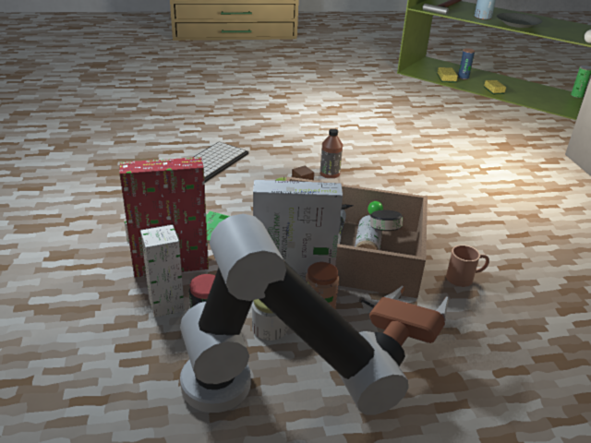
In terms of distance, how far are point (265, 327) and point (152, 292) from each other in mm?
266

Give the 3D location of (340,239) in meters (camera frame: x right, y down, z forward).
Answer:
(0.121, 0.049, 1.588)

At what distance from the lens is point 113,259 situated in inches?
60.25

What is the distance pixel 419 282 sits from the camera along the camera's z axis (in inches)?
56.26

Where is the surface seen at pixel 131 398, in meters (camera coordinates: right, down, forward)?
(-0.326, 0.352, 1.169)

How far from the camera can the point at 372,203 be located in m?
1.625

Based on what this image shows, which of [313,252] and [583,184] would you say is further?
[583,184]

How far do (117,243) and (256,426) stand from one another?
702mm

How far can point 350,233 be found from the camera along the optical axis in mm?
1670

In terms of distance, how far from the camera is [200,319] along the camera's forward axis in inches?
43.19

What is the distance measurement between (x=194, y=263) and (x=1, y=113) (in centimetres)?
124.8

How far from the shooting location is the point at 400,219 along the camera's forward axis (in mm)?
1540

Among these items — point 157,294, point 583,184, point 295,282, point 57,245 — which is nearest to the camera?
point 295,282

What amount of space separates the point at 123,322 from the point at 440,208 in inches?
39.46

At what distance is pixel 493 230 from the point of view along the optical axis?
1724 millimetres

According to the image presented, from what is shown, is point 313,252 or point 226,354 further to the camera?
point 313,252

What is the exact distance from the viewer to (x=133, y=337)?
1.306 m

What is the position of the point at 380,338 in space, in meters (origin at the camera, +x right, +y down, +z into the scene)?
(0.167, 0.229, 1.152)

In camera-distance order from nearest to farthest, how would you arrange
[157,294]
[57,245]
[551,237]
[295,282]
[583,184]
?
1. [295,282]
2. [157,294]
3. [57,245]
4. [551,237]
5. [583,184]

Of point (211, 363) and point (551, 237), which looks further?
point (551, 237)

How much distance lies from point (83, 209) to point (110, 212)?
0.265ft

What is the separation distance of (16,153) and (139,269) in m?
0.833

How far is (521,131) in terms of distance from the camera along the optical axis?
2311mm
